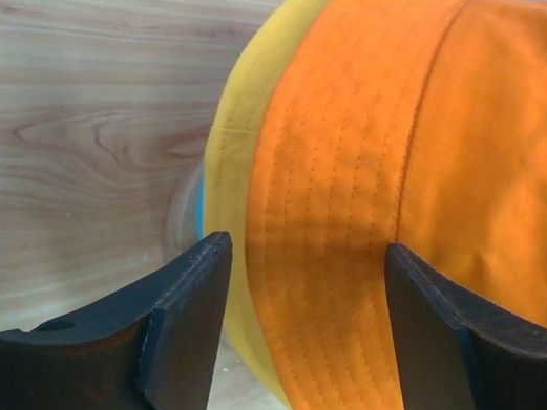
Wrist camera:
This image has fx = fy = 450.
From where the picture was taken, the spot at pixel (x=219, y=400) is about 0.295 meters away.
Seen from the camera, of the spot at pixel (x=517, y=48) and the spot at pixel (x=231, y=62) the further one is the spot at pixel (x=231, y=62).
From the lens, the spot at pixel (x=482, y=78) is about 0.137 meters away.
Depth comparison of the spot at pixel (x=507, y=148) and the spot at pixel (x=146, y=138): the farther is the spot at pixel (x=146, y=138).
